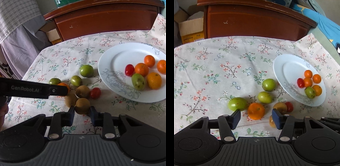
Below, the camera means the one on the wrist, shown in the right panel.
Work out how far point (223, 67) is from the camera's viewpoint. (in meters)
~0.236 meters.
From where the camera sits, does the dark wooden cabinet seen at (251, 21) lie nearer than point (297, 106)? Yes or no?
No.
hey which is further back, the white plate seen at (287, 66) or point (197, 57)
The white plate seen at (287, 66).
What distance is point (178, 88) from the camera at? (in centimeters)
~16.6 centimeters.
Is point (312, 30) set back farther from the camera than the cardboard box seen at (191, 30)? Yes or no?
Yes.
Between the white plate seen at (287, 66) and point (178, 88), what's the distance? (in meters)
~0.314 meters.
